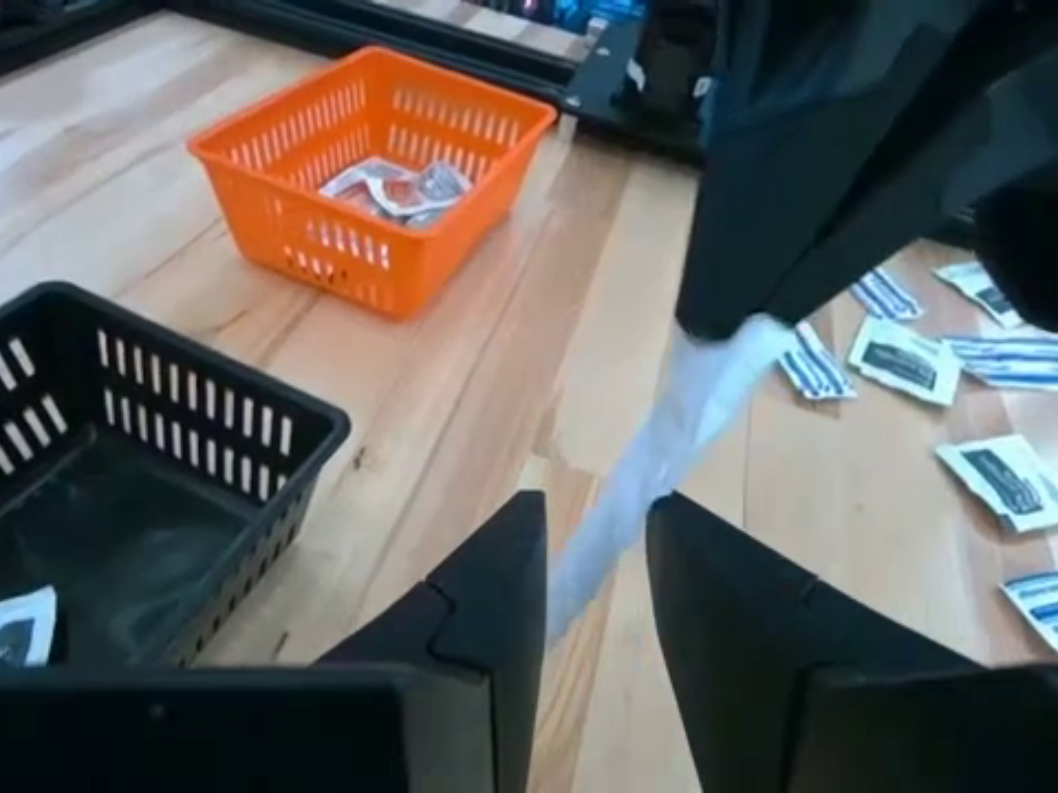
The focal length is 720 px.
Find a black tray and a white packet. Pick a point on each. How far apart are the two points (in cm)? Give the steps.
Black tray: pixel (69, 454), depth ≈ 24.4 cm
White packet: pixel (900, 360), depth ≈ 38.0 cm
Offset in the image plane ≈ 35.8 cm
Depth offset = 38.0 − 24.4 = 13.6 cm
Total distance = √(offset in the image plane² + depth offset²) = √(35.8² + 13.6²) = 38.3 cm
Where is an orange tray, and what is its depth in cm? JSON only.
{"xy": [391, 109], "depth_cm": 41.1}
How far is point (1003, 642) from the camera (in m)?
0.266
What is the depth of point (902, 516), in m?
0.302
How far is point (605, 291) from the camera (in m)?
0.376
